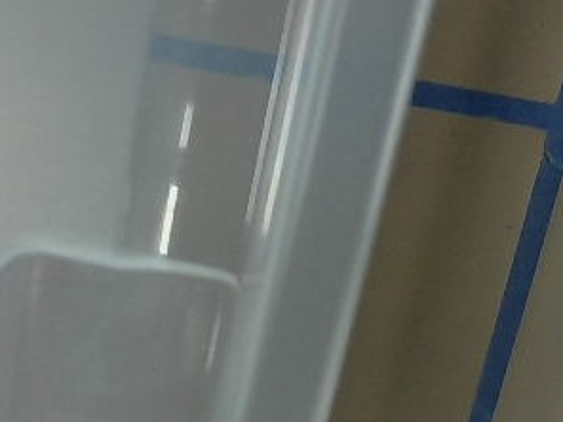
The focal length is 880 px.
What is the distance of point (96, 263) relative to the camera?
34.4 centimetres

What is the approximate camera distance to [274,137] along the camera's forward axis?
1.064 feet

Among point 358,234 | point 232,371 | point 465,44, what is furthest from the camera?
point 232,371

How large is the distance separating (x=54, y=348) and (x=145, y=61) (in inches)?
4.77

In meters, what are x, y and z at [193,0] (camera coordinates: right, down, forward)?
(-0.030, -0.072, 0.306)

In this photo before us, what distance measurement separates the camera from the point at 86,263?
1.128 feet

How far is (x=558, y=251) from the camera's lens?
34.0 centimetres

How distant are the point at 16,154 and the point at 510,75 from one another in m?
0.181

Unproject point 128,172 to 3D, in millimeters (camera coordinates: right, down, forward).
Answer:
(-55, -14, 330)

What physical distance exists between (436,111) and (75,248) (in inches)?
5.67

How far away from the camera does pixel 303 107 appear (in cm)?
32.0

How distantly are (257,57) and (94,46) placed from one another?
56 mm

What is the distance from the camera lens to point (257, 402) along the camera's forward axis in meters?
0.367

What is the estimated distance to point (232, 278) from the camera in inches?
13.62

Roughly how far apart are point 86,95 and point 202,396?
0.130 meters

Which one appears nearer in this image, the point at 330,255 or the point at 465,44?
the point at 465,44

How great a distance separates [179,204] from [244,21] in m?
0.073

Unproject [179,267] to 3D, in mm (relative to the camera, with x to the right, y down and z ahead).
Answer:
(-38, 21, 344)

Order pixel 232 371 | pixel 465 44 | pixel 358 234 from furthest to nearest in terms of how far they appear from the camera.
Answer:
pixel 232 371
pixel 358 234
pixel 465 44

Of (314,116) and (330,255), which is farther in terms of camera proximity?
(330,255)

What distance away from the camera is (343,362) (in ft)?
1.180

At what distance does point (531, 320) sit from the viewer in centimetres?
35.2

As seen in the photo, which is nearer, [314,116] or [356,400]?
[314,116]
